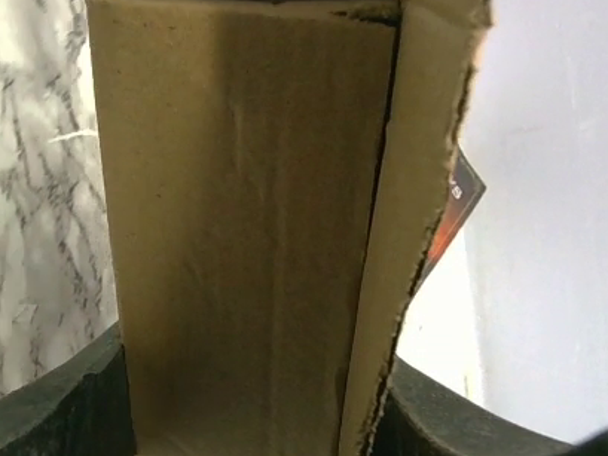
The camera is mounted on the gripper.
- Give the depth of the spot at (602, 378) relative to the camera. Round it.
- The camera is 20 in from the spot at (602, 378).
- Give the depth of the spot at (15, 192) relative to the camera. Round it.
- Roughly 9 in.
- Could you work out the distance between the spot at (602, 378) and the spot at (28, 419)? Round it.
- 21 in or so.
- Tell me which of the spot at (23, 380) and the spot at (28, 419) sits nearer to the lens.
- Looks like the spot at (28, 419).
